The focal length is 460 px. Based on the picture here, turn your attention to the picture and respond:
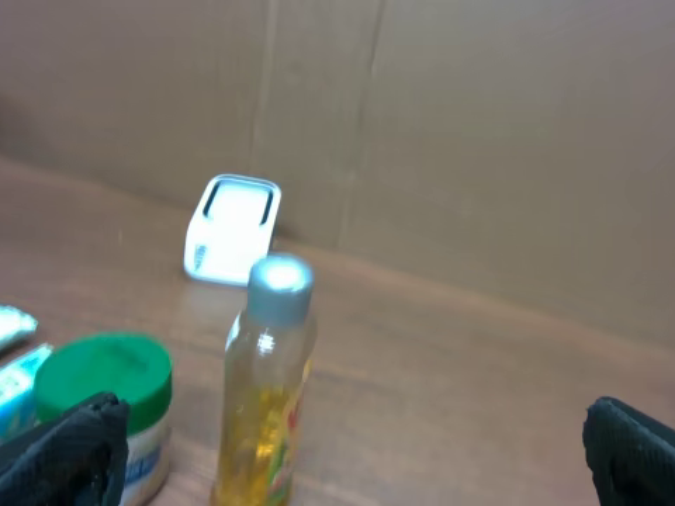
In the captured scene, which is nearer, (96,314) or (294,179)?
(96,314)

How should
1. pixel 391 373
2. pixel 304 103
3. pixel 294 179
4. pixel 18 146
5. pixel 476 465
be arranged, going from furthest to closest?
pixel 18 146
pixel 294 179
pixel 304 103
pixel 391 373
pixel 476 465

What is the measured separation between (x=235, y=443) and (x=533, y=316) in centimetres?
45.7

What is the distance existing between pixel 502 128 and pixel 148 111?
504 millimetres

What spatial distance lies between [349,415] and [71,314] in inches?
10.59

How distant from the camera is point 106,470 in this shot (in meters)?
0.091

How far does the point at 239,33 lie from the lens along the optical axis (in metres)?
0.604

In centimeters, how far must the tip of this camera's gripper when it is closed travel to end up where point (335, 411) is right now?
28.9

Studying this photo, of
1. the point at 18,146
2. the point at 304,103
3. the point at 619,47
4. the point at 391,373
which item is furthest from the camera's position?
the point at 18,146

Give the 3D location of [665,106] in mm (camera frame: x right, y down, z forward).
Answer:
(371, -166, 486)

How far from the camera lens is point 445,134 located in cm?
56.8

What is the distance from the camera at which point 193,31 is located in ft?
2.046

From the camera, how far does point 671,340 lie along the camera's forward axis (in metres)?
0.569

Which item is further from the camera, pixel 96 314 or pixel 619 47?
pixel 619 47

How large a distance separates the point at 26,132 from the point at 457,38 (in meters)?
0.697

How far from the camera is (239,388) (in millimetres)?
229

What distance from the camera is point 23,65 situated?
729 mm

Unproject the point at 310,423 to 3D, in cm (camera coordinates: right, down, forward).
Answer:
(-2.0, 13.1, 35.2)

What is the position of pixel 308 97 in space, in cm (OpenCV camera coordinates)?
(-3.7, -20.6, 60.5)

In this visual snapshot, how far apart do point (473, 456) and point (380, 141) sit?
396 mm

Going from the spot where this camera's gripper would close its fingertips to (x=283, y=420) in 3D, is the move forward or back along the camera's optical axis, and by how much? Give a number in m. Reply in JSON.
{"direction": "forward", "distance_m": 0.143}

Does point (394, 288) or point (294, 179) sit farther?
point (294, 179)

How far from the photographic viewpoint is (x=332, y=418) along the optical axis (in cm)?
36.1

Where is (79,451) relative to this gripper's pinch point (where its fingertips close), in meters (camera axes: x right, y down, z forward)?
(-0.051, 0.000, -0.013)

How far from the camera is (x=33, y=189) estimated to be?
0.681m

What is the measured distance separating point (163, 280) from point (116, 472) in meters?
0.438

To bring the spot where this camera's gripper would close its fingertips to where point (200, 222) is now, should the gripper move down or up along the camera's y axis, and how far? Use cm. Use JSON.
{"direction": "up", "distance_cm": 6.8}
